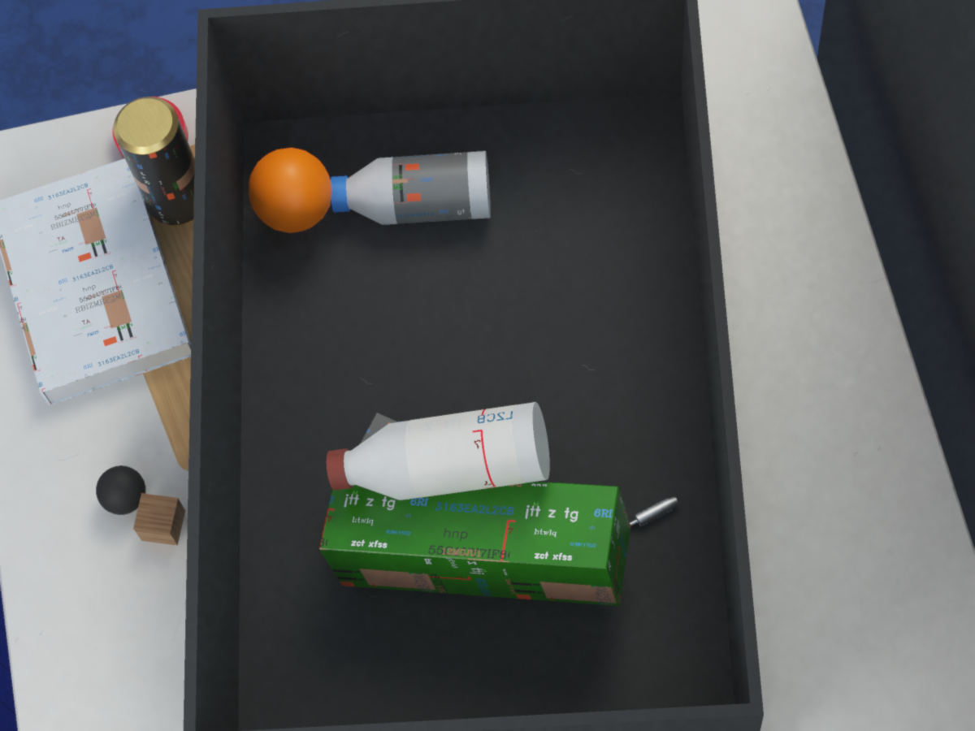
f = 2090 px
Quick check: width of the ball in meters? -> 0.04 m
In the real world, how wide is the can in meters? -> 0.05 m
How far off is the can from whoever took this picture in meters? -> 1.69 m
